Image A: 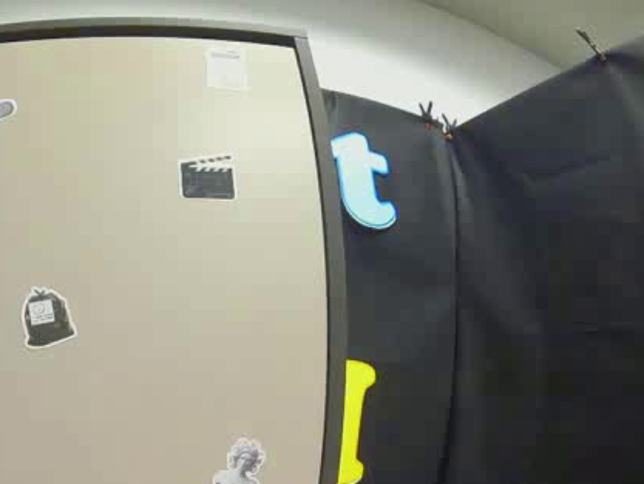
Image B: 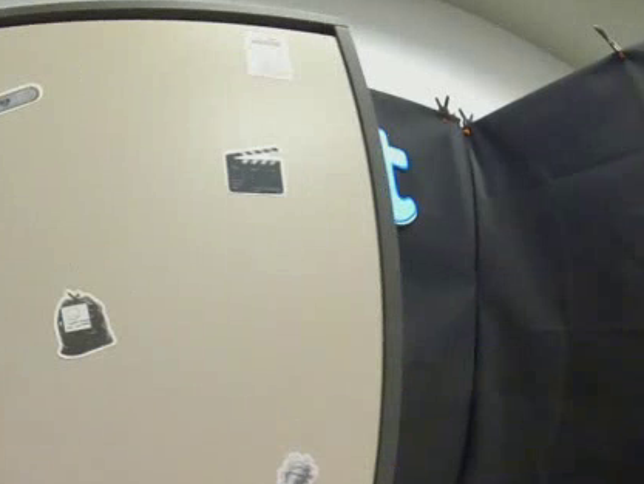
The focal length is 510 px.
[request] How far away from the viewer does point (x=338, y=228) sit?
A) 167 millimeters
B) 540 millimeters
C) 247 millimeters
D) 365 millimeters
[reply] D
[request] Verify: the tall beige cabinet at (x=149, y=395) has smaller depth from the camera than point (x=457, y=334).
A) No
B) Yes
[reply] B
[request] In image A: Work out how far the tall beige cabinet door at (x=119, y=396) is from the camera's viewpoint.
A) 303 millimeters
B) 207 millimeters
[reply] A
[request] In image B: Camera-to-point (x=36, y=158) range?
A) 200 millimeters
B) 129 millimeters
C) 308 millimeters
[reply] C
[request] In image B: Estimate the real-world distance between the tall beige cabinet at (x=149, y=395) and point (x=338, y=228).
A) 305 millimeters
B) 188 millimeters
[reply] B
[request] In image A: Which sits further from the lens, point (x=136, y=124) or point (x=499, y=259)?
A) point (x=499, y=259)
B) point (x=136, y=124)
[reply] A
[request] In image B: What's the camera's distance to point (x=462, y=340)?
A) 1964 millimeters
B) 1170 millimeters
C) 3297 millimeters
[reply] B
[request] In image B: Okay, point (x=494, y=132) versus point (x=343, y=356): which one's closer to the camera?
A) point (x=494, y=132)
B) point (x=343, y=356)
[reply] B
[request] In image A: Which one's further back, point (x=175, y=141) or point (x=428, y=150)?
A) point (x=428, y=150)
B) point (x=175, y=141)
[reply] A
